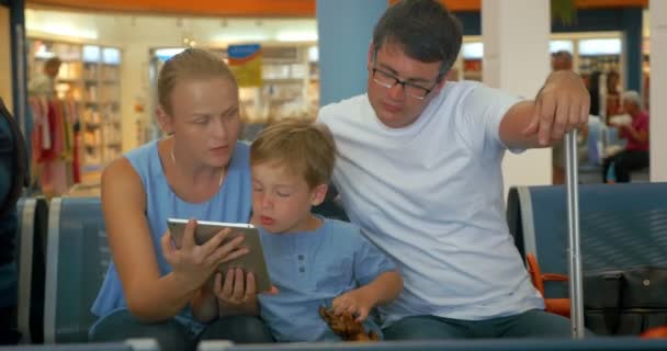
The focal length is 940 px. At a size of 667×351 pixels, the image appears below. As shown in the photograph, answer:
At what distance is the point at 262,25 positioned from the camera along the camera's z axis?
1869 cm

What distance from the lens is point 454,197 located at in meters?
2.34

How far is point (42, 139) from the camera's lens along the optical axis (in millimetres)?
12508

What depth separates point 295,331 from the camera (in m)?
2.25

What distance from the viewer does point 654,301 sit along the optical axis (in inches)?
101

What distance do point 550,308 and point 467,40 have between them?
47.1 feet

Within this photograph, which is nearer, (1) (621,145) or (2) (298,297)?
(2) (298,297)

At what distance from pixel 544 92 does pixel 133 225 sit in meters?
0.99

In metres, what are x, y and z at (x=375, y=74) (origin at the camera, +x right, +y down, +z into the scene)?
(0.10, -0.25, 2.29)

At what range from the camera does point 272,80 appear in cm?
1864

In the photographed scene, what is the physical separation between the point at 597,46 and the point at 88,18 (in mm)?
9877

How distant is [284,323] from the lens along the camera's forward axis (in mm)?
2264

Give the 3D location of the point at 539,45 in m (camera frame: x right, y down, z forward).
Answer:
(1.19, -0.75, 5.43)

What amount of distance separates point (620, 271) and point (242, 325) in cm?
110

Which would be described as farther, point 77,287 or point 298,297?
point 77,287

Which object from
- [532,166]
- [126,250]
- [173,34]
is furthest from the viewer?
[173,34]

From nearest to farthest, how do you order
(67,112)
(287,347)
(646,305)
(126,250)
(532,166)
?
(287,347) → (126,250) → (646,305) → (532,166) → (67,112)

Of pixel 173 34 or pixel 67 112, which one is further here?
pixel 173 34

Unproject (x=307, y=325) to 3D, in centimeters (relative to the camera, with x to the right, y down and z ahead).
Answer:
(-6, 36, 224)

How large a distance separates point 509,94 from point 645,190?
0.92 metres

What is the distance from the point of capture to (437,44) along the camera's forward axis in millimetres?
2264

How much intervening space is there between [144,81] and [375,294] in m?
17.8

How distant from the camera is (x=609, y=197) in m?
3.00
